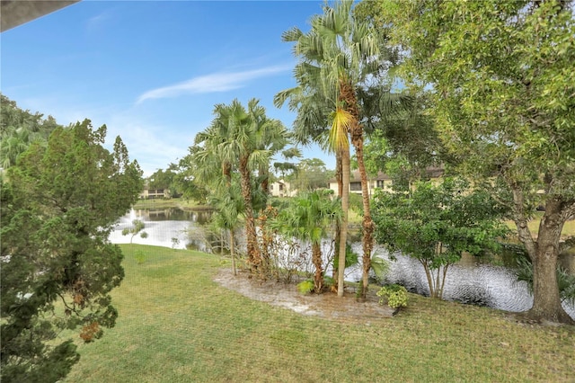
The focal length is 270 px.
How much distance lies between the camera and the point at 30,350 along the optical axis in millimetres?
2578

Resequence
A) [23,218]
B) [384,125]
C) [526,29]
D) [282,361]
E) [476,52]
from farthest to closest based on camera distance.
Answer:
[384,125], [282,361], [476,52], [526,29], [23,218]

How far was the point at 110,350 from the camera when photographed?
14.9 feet

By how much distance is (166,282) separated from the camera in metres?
7.98

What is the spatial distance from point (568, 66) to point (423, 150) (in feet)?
13.5

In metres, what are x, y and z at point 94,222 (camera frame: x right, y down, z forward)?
(-2.19, 0.35, 3.12)

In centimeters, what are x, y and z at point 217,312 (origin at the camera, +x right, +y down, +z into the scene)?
(-151, 263, 596)

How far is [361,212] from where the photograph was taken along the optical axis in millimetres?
6824

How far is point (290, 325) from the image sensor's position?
17.3 ft

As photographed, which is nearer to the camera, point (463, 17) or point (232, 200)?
point (463, 17)

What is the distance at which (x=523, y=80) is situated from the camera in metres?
3.42

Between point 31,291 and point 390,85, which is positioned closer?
point 31,291

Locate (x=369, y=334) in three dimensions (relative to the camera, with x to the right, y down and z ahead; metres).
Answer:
(1.46, 2.55, 4.88)

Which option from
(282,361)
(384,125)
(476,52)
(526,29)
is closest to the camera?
(526,29)

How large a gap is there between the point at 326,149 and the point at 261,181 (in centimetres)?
258

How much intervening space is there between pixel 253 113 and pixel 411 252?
17.0 feet

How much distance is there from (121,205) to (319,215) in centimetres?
399

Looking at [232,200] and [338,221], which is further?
[232,200]

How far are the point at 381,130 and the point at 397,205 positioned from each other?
1.96 metres

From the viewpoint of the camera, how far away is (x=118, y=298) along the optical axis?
6.80m

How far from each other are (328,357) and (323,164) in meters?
37.8

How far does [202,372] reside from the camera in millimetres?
3951

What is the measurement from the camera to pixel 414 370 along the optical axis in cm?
389
